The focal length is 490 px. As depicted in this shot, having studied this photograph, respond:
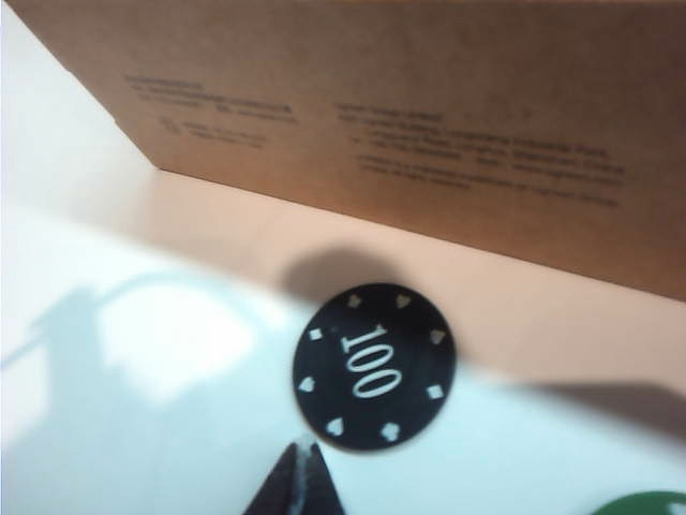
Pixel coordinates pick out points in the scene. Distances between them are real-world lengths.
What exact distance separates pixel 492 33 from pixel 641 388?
71mm

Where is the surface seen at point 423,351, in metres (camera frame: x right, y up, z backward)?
(0.017, -0.021, -0.108)

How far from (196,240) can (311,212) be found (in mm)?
37

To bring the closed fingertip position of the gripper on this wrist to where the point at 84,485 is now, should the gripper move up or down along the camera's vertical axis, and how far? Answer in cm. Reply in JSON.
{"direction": "down", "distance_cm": 1.9}

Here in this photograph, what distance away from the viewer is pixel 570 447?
92mm

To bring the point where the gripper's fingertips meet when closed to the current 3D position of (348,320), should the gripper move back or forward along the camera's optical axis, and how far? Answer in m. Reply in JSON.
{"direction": "forward", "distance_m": 0.022}

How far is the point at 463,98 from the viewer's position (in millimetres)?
82

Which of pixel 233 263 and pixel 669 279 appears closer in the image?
pixel 669 279

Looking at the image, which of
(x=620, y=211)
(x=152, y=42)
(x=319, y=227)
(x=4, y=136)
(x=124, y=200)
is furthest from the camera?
(x=4, y=136)

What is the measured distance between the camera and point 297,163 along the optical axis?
4.98 inches

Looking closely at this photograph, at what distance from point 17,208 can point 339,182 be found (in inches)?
5.37

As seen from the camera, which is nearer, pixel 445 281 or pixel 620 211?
pixel 620 211

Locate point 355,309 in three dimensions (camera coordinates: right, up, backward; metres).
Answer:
(0.001, -0.013, -0.118)

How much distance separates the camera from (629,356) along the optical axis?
9.6cm

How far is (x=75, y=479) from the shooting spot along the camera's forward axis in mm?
122

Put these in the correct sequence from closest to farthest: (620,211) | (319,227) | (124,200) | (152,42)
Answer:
(620,211)
(152,42)
(319,227)
(124,200)

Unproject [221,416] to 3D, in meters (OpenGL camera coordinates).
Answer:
(-0.031, -0.039, -0.118)

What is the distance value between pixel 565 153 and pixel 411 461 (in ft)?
0.216

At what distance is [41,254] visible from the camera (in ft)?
0.549

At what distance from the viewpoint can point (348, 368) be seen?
0.367 feet

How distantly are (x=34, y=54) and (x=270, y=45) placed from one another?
218mm

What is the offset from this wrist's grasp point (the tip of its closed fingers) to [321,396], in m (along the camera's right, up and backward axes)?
(0.003, 0.005, -0.015)

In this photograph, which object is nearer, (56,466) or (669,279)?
(669,279)

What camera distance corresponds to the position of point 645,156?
0.245 ft

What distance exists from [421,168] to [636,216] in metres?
0.041

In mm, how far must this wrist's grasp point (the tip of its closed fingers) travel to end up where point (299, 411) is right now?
16

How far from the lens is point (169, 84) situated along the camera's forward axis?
122 mm
